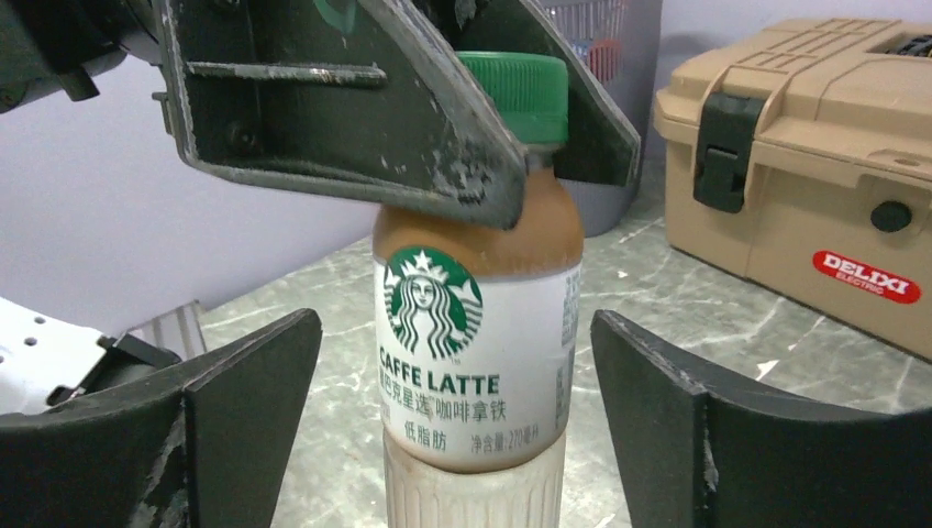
**490 millimeters forward along the gripper axis — would that still leave it short of the bin at x=794, y=110?**
no

**How far to the side of the end effector does the bottle at x=477, y=285 lie? Roughly is fine.**
right by 6 millimeters

**How much do the fingers need to go left or right to get in line with the bin at x=794, y=110? Roughly is fine.**
right by 265 millimeters

